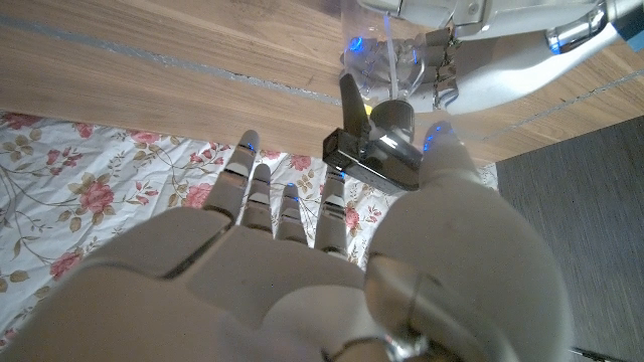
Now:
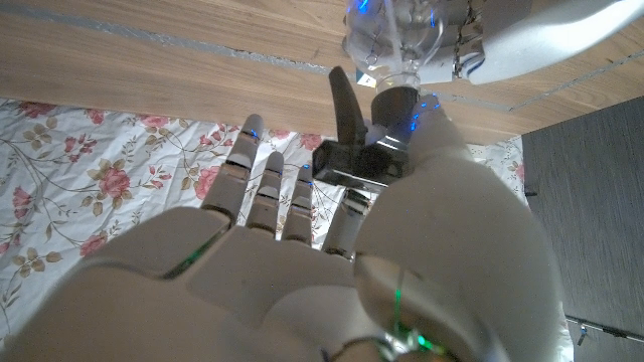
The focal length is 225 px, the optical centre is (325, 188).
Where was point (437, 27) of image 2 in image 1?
[419, 66]
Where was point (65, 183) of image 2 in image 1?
[43, 196]
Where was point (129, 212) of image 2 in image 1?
[109, 228]
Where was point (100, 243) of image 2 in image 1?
[74, 261]
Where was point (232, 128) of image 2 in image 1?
[224, 147]
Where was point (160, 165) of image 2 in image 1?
[147, 181]
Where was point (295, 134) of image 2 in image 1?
[285, 155]
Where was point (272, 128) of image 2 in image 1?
[263, 148]
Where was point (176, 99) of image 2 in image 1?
[170, 116]
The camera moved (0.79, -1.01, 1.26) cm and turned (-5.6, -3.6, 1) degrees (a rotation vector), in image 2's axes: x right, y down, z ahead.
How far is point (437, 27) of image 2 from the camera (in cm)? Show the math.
Match in image 1: (419, 66)
Lens distortion: small, but non-square pixels can throw off triangulation
Depth by eye ≈ 15.1 cm
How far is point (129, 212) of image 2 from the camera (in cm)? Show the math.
Match in image 1: (109, 228)
Lens distortion: small
With the camera's turn undone = (109, 228) rotated by (5.6, 3.6, -1) degrees = (138, 207)
Parallax in x = 138 − 129 = 9 px, too small to triangulate
Depth by eye ≈ 47.6 cm
